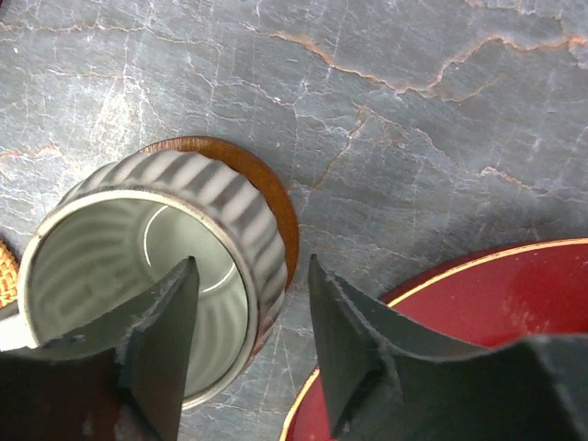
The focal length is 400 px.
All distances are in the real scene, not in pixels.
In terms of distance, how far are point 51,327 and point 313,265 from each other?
0.10 meters

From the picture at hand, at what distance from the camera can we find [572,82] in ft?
0.65

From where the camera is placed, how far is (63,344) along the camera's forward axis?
0.222 ft

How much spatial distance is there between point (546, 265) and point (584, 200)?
0.04 m

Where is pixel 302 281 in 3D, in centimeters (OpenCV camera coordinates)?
(0.4, 3.4, 22.1)

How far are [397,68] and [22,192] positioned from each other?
0.21m

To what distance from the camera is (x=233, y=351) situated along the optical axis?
0.15 m

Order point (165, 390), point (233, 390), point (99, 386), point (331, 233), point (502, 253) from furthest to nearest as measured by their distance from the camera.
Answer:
point (233, 390) > point (331, 233) > point (502, 253) > point (165, 390) > point (99, 386)

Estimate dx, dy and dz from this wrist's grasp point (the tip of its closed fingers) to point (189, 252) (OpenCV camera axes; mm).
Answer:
(-39, -1, 55)

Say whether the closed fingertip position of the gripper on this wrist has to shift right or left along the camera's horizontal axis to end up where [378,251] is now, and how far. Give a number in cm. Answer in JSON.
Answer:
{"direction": "right", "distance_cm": 6.0}

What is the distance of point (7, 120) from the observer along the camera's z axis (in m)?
0.20

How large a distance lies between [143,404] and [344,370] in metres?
0.04

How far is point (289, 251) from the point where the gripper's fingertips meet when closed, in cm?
5.7

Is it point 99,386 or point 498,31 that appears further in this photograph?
point 498,31

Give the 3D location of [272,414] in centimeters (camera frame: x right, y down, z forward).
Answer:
(-1.4, 12.0, 24.3)

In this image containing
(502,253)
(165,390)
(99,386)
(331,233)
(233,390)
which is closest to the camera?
(99,386)

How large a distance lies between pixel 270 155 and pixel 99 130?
0.298 feet

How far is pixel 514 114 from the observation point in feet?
0.66

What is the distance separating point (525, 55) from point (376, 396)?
18.9 cm

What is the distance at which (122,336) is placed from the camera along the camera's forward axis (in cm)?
7.4

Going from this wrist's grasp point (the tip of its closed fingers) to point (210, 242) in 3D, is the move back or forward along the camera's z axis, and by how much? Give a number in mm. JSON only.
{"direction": "forward", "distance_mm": 55}

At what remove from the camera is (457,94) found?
19.8 cm

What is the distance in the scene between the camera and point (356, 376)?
0.259 ft

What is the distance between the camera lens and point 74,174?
0.20 metres

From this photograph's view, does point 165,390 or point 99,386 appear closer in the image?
point 99,386

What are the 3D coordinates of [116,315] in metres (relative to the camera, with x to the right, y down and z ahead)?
(-0.041, 0.022, 0.088)
